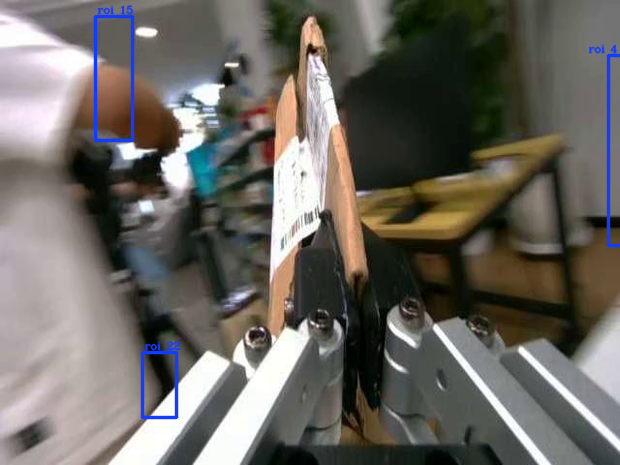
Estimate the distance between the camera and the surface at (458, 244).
That's 0.96 m.
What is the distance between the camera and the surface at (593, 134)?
Close to 1.99 m.
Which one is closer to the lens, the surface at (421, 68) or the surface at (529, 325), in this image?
Looks like the surface at (421, 68).
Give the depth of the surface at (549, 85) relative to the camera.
2.09 m.
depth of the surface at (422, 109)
Close to 1.08 m.
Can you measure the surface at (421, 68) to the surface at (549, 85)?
Around 1.65 m.
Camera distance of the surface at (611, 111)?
Roughly 1.89 m.
